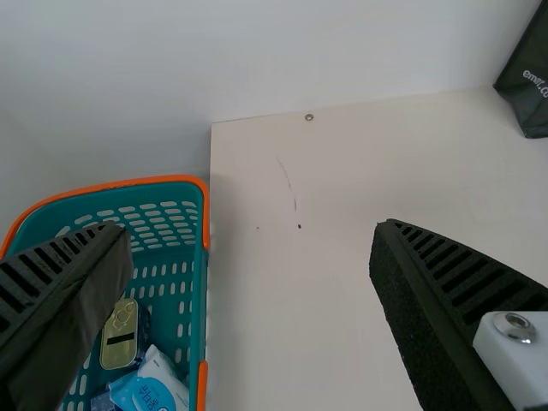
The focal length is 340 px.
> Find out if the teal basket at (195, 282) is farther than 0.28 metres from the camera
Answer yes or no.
Yes.
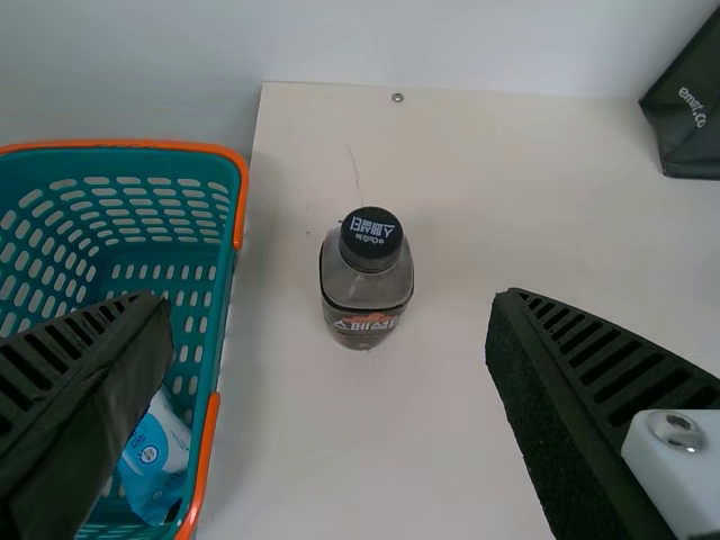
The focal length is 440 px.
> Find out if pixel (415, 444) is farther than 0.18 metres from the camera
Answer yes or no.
Yes.
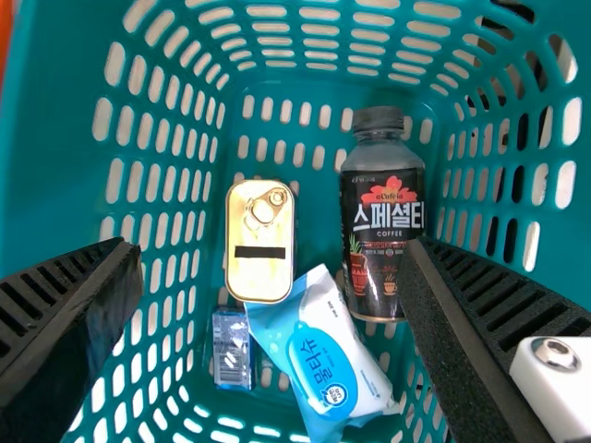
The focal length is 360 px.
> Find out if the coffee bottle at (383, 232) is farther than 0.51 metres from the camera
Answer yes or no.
No.
